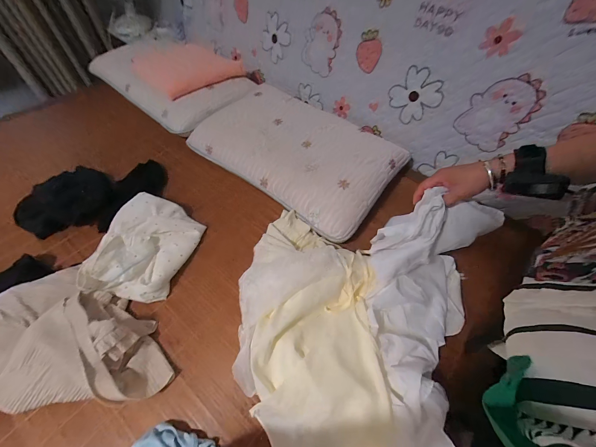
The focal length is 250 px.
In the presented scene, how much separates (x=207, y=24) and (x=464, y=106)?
1077 millimetres

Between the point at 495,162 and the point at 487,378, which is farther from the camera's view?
the point at 487,378

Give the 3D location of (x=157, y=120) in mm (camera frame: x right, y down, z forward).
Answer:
(-513, -379, 933)

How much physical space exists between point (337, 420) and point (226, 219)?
56.2 centimetres

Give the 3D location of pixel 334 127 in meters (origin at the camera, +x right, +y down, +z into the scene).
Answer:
(0.126, -0.330, 0.878)

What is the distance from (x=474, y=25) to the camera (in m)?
0.66

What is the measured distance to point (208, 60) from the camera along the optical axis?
3.893ft

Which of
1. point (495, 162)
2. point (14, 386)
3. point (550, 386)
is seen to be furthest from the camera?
point (14, 386)

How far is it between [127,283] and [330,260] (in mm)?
490

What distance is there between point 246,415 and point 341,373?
20.6 cm

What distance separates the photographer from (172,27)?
1412 millimetres

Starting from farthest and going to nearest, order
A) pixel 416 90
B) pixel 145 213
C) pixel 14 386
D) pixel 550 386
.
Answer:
pixel 416 90, pixel 145 213, pixel 14 386, pixel 550 386

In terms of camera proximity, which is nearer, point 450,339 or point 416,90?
point 450,339

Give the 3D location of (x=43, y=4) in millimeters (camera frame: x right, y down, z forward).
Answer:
(-1184, -1023, 1187)

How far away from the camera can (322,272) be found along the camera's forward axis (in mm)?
586

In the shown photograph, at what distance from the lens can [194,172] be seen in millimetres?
860

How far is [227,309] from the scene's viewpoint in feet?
2.04

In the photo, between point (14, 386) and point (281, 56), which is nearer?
point (14, 386)

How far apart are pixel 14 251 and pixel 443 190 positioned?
103.8 centimetres

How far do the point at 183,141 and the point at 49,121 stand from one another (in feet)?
1.32

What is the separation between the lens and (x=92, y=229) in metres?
0.70

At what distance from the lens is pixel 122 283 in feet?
1.98

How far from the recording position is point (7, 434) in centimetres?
46.5
